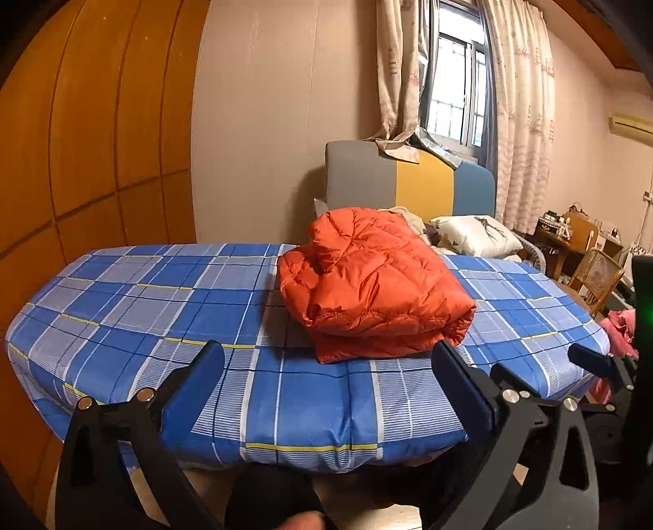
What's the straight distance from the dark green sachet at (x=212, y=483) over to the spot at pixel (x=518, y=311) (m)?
Can't see any dark green sachet

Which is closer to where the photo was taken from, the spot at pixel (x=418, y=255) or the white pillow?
The spot at pixel (x=418, y=255)

